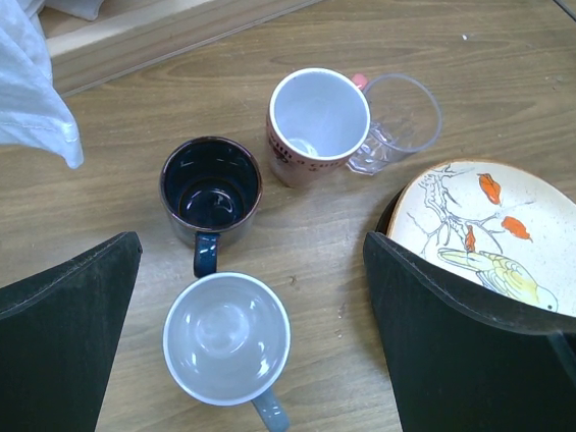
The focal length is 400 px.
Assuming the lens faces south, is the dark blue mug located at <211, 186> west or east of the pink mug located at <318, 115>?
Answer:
east
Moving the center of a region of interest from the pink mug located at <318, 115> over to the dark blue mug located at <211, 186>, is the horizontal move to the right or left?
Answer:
left
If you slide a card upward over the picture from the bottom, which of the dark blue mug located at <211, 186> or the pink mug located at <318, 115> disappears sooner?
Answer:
the dark blue mug
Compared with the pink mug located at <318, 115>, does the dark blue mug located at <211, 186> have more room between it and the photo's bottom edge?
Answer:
no
